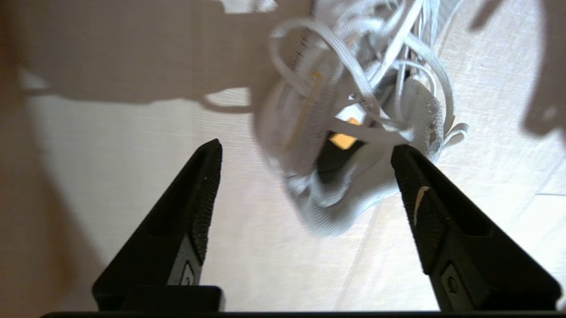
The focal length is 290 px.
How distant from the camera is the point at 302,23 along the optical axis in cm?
21.0

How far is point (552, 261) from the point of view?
420 mm

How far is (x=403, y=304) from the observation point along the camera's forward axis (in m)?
0.446

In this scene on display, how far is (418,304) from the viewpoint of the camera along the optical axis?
447 millimetres

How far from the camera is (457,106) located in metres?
0.258

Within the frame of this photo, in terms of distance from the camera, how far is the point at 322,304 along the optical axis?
1.401 feet

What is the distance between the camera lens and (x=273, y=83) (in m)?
0.234
